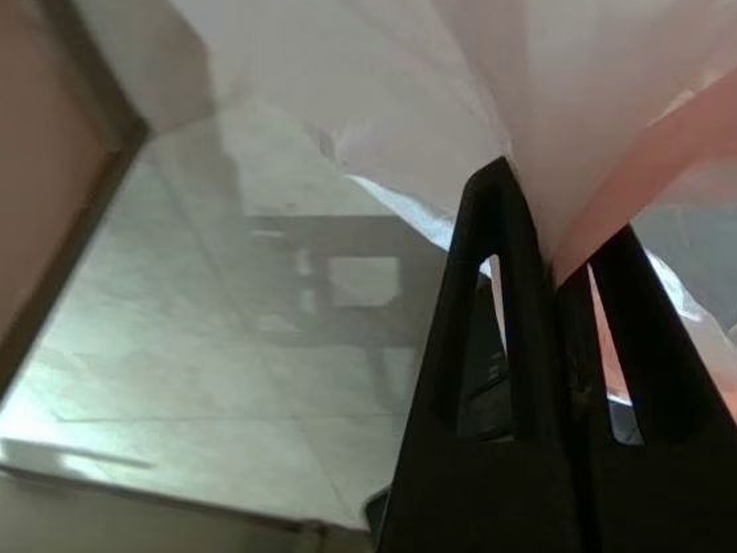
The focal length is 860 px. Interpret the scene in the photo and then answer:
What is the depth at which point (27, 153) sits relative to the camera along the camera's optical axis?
61.7cm

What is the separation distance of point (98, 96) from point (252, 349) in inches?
14.49

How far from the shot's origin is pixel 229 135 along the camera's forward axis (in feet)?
2.471

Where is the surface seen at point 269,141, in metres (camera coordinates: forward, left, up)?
(0.751, 0.084, 0.117)

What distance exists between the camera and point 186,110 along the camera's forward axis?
0.739 meters

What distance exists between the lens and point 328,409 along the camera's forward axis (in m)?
1.039

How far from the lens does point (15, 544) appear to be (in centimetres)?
122.9

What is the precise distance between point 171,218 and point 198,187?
0.177 feet

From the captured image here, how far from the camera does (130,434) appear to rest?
1141mm

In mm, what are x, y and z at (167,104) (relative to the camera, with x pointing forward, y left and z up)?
(736, 167, 145)

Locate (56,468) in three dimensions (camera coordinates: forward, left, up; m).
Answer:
(1.237, 0.420, -0.258)

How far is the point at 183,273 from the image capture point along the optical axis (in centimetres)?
90.0

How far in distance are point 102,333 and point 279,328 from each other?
0.204m

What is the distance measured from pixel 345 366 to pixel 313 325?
0.072m

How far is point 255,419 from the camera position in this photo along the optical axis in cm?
107.5

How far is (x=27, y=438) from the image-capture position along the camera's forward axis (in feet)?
3.902

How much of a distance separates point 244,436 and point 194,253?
1.050 feet
